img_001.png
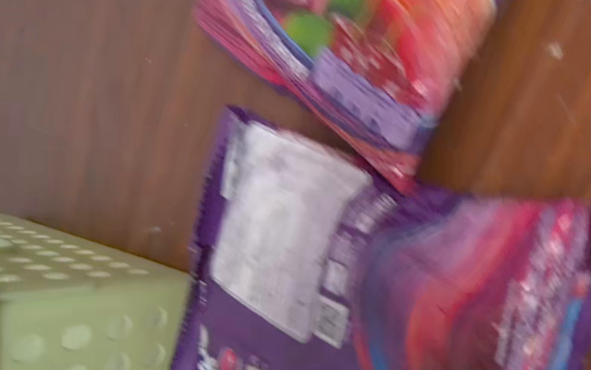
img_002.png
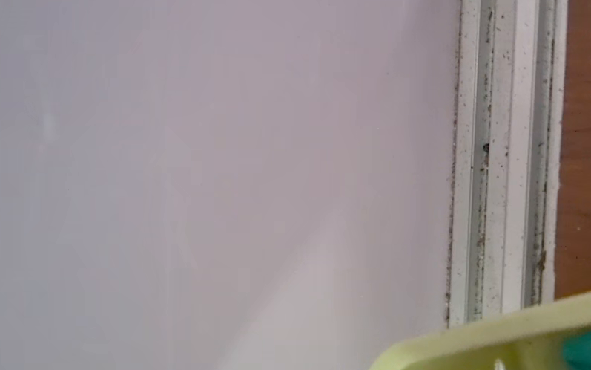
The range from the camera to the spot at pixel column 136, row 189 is thirteen centimetres.
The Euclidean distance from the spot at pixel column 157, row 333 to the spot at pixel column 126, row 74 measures six centimetres.
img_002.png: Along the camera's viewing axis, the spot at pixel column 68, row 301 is thirteen centimetres out.
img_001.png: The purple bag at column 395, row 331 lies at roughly fourteen centimetres from the camera.
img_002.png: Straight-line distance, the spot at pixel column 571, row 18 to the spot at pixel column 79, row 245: seventeen centimetres.
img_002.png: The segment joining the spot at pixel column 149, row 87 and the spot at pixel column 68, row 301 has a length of five centimetres.
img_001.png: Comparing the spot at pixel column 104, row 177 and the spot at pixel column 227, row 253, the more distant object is the spot at pixel column 104, row 177.
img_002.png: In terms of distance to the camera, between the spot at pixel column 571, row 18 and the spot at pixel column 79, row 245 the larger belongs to the spot at pixel column 571, row 18.
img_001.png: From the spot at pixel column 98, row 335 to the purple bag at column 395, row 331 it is thirteen centimetres.
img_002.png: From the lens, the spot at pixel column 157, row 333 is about fourteen centimetres away.
